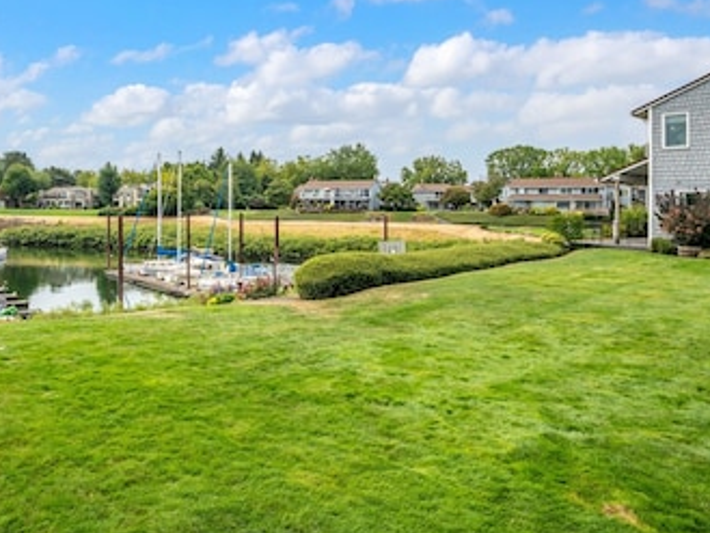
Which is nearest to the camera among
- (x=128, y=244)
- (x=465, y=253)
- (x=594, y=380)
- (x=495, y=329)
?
(x=594, y=380)

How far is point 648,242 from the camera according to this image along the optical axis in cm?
2531

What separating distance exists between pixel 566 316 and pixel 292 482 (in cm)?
819

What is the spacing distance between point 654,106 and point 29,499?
80.6 feet

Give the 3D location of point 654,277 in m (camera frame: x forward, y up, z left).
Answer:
(17.56, -0.20, -6.96)

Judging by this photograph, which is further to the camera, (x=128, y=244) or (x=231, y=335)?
(x=128, y=244)

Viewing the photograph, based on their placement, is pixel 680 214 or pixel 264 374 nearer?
pixel 264 374

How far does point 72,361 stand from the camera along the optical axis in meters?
7.72

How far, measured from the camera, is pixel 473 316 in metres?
12.1

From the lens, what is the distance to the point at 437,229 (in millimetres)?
55188

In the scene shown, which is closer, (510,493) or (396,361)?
(510,493)

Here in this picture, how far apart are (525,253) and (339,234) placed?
111 ft

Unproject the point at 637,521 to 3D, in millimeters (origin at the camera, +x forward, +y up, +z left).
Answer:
(5316, -1757, -1931)

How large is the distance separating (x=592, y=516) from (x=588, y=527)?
18 cm

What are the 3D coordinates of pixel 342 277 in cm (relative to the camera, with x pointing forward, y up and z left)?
(1464, -21, 32)

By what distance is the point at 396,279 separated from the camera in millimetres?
16346

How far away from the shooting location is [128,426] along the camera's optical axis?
19.5 ft

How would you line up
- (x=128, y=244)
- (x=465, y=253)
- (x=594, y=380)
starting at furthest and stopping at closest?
(x=128, y=244), (x=465, y=253), (x=594, y=380)

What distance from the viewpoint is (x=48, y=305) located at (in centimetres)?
3510

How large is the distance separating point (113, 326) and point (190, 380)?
302 centimetres

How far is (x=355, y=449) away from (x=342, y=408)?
0.96 m

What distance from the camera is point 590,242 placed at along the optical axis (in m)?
27.2

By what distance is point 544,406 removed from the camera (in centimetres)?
746
